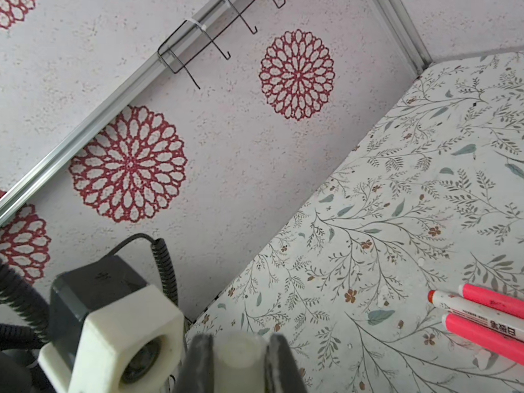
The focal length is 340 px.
**The pale translucent pen cap @ (x=240, y=392) is the target. Which way does the white-barrelled pen @ (x=511, y=329) have to move in the image to reach it, right or left?**
left

**Tell me whether the white-barrelled pen @ (x=511, y=329) has to head closer to the camera or farther from the camera to reach the pale translucent pen cap @ (x=240, y=392).**
closer

